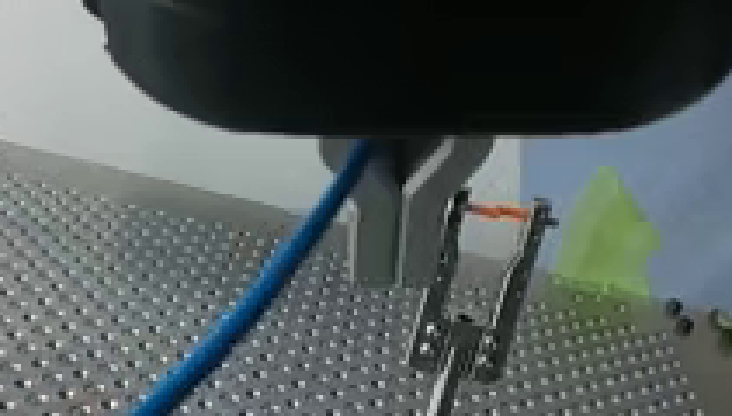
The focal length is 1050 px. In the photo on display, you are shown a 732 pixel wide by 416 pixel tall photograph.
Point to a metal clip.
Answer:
[518,299]

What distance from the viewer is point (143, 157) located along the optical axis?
1224mm

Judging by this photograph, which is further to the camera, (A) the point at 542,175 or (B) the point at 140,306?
(A) the point at 542,175

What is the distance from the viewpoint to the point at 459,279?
70.7 centimetres

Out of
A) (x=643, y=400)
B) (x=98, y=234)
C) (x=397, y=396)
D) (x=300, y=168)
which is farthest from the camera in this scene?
(x=300, y=168)

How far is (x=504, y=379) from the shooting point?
58.5cm

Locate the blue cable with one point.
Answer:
(154,410)

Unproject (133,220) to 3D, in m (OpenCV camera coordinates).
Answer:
(-0.150, 0.008, 0.672)

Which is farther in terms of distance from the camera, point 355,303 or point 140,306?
point 355,303

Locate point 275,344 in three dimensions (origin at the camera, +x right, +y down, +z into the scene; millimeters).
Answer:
(-48, 73, 559)

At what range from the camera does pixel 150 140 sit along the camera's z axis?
1.22m

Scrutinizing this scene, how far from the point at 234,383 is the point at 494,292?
0.794 ft

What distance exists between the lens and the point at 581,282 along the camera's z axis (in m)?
0.76

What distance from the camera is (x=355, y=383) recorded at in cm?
54.1

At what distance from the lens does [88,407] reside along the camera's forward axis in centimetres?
46.3

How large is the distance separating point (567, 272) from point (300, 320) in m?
0.25

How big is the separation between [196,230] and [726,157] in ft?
1.96

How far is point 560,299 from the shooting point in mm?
715

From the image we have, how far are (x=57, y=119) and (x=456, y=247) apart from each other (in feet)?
3.22
